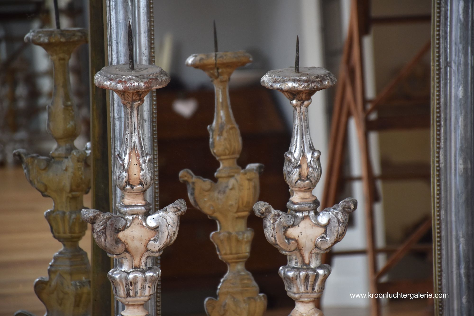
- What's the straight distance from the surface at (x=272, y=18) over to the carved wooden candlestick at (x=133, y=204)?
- ~2.1ft.
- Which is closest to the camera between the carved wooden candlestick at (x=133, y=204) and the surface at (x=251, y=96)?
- The carved wooden candlestick at (x=133, y=204).
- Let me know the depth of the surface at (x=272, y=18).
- ~5.4ft.
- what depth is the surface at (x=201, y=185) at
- ~4.8ft.
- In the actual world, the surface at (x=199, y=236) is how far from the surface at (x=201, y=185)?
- ~0.7ft.
